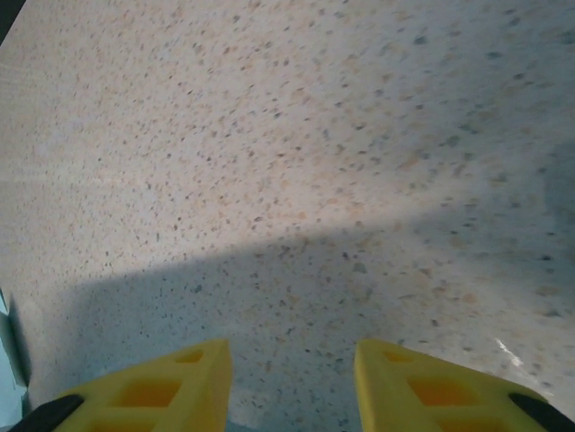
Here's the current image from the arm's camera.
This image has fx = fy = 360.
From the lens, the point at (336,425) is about 15 cm away.
